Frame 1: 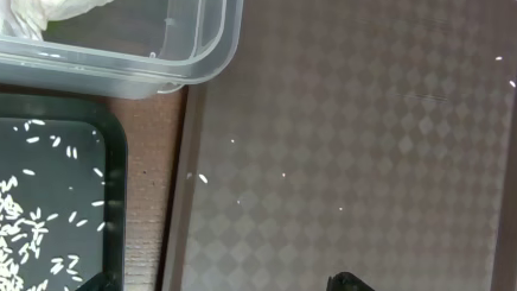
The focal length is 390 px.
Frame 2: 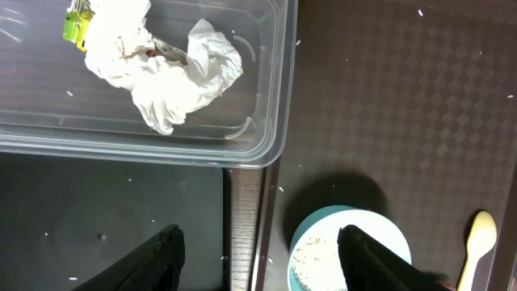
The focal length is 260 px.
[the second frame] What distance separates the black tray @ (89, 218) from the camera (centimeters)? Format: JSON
{"estimate_cm": 26.4}
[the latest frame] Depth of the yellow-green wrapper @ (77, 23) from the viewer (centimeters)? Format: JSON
{"estimate_cm": 21.7}
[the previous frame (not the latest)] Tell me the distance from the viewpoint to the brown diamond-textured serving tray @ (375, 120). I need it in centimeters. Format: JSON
{"estimate_cm": 29.8}
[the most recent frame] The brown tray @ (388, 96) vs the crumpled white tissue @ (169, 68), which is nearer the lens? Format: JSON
{"estimate": "crumpled white tissue"}
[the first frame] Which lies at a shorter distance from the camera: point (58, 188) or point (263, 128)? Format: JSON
{"estimate": "point (58, 188)"}
